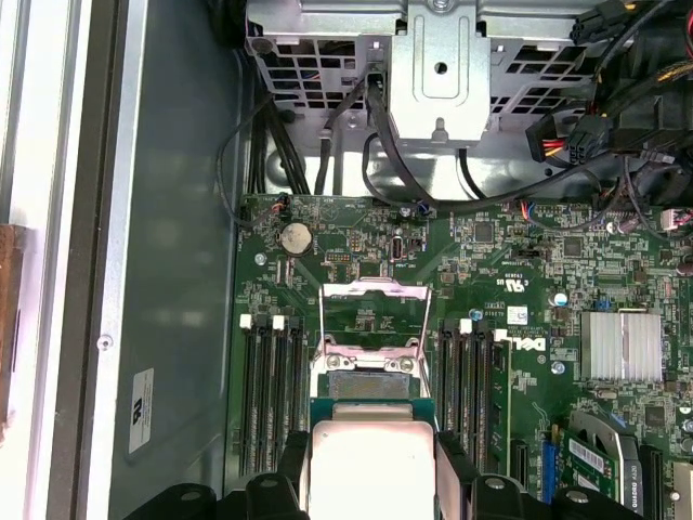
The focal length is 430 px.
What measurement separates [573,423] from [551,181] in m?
0.145

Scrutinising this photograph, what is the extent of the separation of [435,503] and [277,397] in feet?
0.464

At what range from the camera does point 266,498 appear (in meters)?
0.094

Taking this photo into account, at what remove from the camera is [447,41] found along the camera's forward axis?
207 millimetres

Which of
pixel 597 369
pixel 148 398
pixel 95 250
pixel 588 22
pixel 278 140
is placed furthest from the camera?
pixel 278 140

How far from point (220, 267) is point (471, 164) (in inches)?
7.20

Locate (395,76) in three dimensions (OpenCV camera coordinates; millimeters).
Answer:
(24, -91, 207)

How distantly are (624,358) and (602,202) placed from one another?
0.326 ft

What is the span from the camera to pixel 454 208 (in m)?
0.272

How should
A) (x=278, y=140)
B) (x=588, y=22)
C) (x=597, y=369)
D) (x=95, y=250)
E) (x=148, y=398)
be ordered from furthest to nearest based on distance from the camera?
(x=278, y=140), (x=597, y=369), (x=588, y=22), (x=148, y=398), (x=95, y=250)

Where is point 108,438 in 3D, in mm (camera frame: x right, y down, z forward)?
(-73, 53, 130)

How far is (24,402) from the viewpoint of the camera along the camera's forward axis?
303 mm

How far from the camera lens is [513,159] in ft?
0.978

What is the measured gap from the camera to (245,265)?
0.284 m

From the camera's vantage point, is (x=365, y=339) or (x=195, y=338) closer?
(x=195, y=338)

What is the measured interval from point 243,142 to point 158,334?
0.163 meters

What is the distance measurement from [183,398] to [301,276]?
0.105 metres

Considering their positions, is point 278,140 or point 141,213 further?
point 278,140

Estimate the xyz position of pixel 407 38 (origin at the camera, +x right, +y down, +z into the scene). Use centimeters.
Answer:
(3.0, -11.1, 20.8)

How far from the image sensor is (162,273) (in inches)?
7.05

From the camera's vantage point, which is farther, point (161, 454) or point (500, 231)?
point (500, 231)

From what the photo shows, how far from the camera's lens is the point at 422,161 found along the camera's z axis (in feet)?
0.987

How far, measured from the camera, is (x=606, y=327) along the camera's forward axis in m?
0.266
